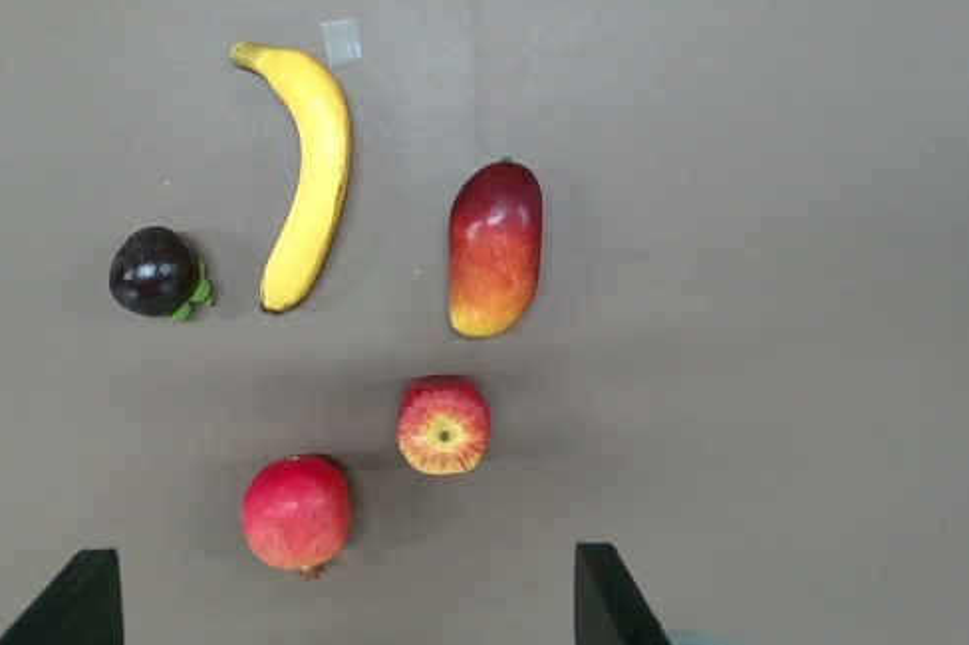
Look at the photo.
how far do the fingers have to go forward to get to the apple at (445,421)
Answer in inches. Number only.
13.6
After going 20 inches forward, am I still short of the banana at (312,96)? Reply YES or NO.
NO
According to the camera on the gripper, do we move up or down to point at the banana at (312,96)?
up
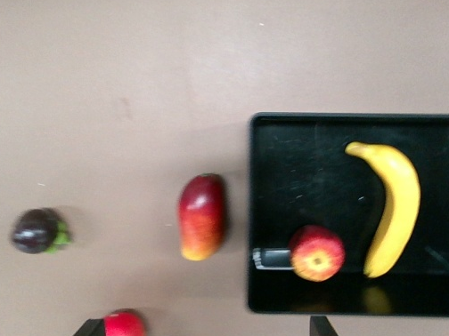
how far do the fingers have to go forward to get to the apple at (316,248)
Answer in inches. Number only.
10.8
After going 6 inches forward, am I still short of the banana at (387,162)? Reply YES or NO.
YES
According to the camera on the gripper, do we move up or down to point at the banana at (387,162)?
up
